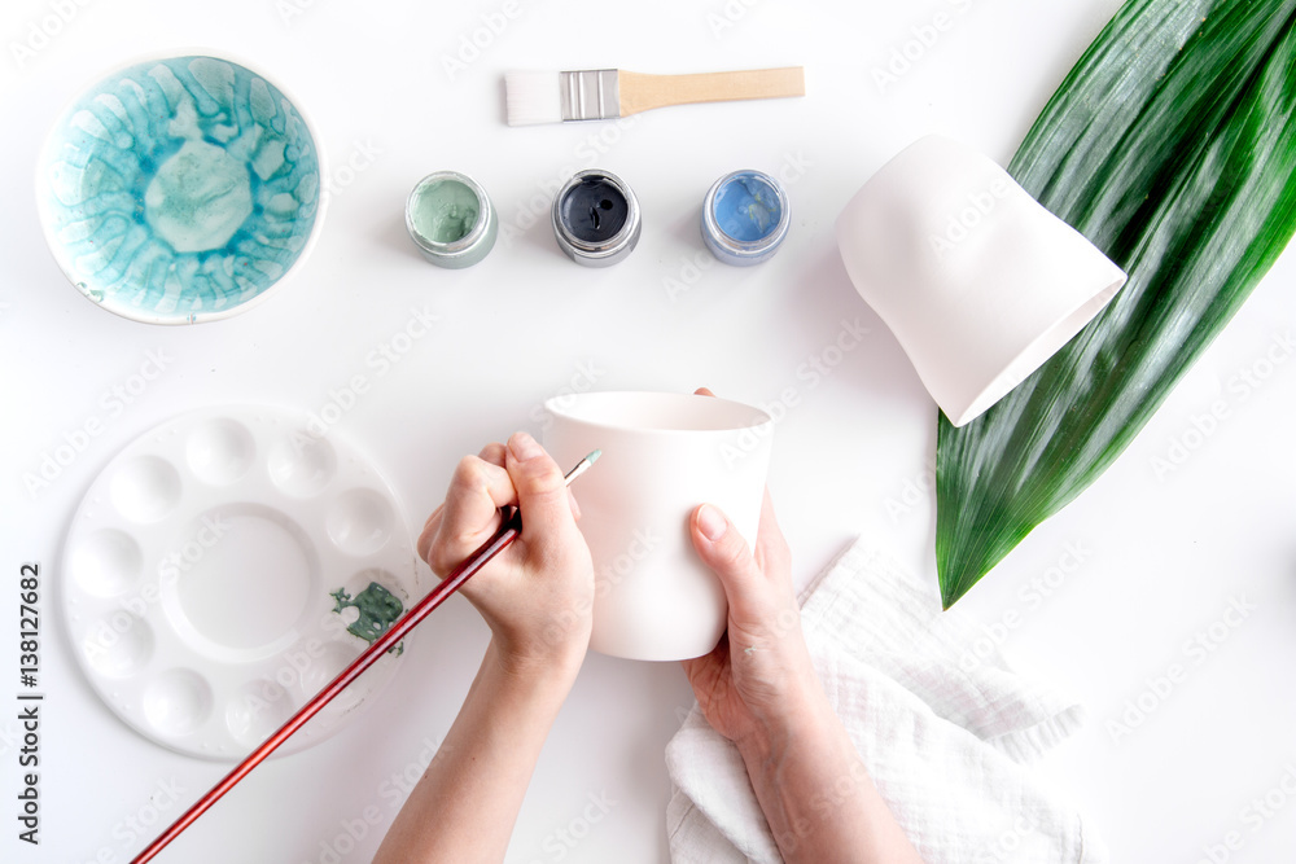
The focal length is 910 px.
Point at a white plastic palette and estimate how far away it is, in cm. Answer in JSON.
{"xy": [230, 579], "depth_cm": 45.0}
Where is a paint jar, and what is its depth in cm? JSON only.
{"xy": [596, 218], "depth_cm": 43.5}
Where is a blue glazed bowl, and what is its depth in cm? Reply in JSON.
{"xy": [182, 189], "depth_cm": 43.6}
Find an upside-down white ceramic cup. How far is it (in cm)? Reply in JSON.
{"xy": [970, 271], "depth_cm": 38.5}
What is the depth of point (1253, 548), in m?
0.46
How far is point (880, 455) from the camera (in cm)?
45.6
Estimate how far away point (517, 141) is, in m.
0.45
